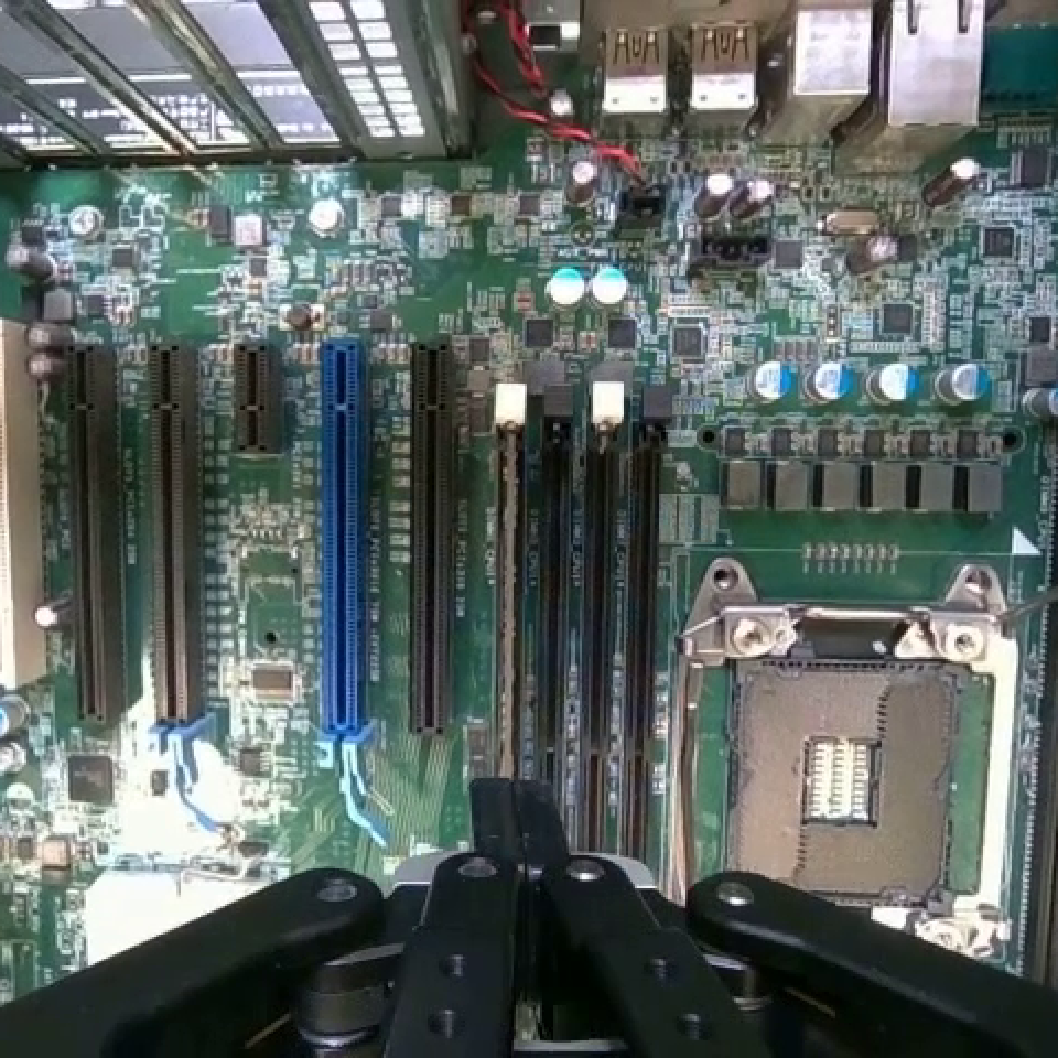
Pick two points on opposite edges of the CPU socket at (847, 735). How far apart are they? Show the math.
Physical span ≈ 6.4 cm
Edges: (728, 733), (1012, 740)
Apparent span = √((1012 − 728)² + (740 − 733)²) = 284 px
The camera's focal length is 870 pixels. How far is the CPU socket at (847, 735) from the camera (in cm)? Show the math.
Distance = focal length × physical span / apparent span = 870 × 6.4 / 284 = 19.6 cm
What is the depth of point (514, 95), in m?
0.187
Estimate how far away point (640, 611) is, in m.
0.201
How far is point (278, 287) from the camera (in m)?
0.204
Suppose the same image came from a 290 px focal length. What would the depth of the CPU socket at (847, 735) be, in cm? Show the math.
Distance = focal length × physical span / apparent span = 290 × 6.4 / 284 = 6.5 cm
